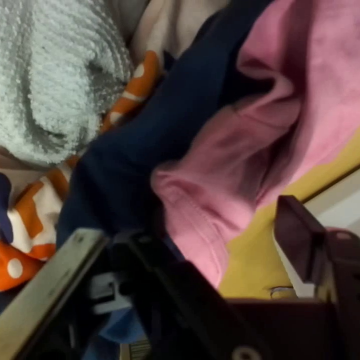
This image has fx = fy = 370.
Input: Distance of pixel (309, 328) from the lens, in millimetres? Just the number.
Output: 87
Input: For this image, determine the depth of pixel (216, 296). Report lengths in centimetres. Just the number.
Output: 8.7
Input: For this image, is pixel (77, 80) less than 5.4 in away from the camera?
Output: No
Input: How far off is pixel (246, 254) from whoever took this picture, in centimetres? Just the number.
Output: 41.1
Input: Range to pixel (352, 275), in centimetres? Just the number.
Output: 9.9
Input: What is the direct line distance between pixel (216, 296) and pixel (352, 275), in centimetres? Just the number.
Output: 3.9
